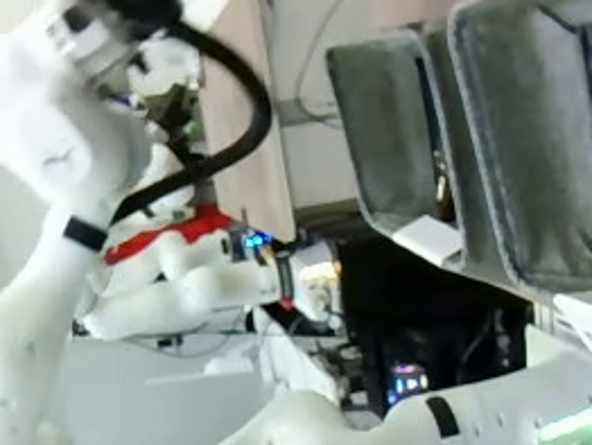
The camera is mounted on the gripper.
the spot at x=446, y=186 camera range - 0.943 metres
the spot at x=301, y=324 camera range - 2.402 metres
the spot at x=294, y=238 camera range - 1.886 metres
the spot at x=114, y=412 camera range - 5.202 metres
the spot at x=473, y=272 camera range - 0.739 metres
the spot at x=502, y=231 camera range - 0.638 metres
